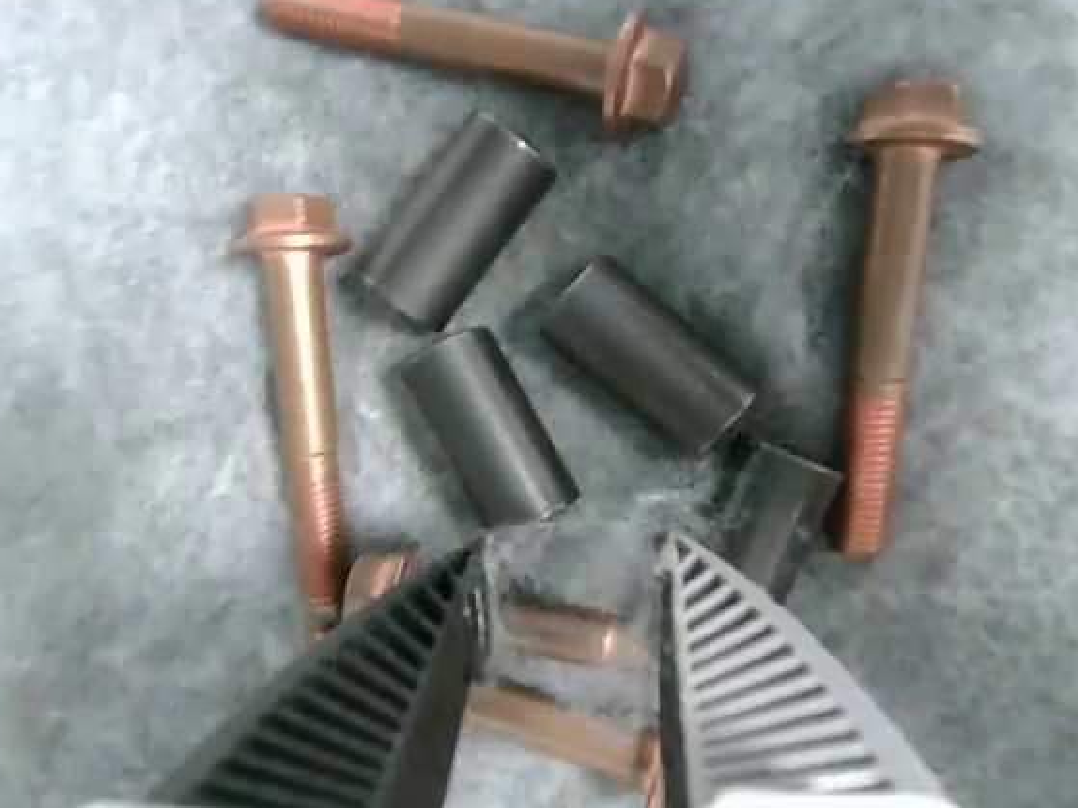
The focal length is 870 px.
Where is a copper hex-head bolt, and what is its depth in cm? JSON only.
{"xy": [633, 74], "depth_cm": 13.4}
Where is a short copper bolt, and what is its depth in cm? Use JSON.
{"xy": [531, 720], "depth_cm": 15.0}
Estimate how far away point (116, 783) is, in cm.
17.0
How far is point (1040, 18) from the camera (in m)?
0.134
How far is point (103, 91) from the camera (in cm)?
16.3
